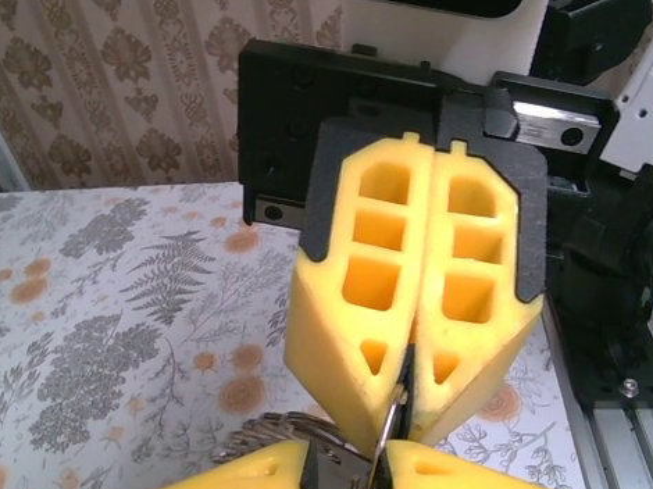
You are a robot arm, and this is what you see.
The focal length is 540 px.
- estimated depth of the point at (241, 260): 59.4 centimeters
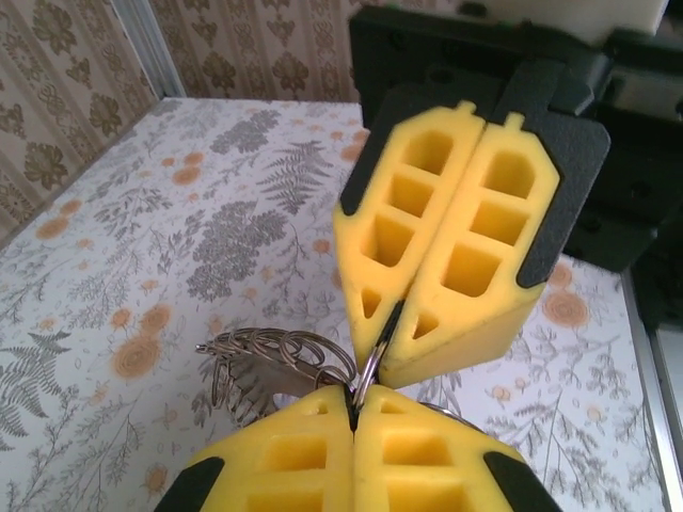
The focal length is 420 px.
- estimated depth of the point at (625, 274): 39.5 centimeters
